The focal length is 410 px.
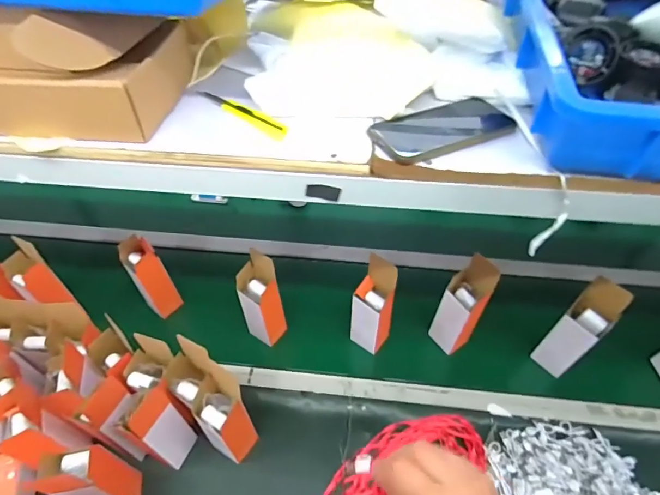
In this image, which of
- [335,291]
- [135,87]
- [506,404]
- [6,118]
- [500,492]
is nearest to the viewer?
[135,87]

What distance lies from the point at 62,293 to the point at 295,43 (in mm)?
712

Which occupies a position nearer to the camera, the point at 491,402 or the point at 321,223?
the point at 491,402

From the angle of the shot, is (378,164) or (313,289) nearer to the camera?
(378,164)

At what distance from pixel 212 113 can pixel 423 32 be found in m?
0.281

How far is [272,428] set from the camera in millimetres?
781

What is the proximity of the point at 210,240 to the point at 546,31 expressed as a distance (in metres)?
0.853

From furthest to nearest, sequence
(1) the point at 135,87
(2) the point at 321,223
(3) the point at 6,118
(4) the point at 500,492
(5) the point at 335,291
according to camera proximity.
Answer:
(2) the point at 321,223
(5) the point at 335,291
(4) the point at 500,492
(3) the point at 6,118
(1) the point at 135,87

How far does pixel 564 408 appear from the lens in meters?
0.793

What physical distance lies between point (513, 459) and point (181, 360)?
59.8cm

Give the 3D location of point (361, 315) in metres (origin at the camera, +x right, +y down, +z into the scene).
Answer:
(0.062, 0.133, 0.803)

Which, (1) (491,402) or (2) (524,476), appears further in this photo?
(1) (491,402)

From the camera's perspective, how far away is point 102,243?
1.032 m

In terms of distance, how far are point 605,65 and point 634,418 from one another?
0.689 meters

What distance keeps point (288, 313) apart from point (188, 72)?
694mm

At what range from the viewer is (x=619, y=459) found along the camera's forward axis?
724 mm

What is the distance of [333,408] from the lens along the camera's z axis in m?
0.805

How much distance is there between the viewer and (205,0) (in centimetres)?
38.2

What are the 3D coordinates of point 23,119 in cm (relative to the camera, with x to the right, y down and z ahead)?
(-34.8, -14.6, 46.4)

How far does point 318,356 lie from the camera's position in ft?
3.563

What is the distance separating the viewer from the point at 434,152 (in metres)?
0.438

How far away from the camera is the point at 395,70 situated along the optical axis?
49.2 cm

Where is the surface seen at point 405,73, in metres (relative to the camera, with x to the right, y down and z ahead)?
(0.091, -0.209, 0.491)
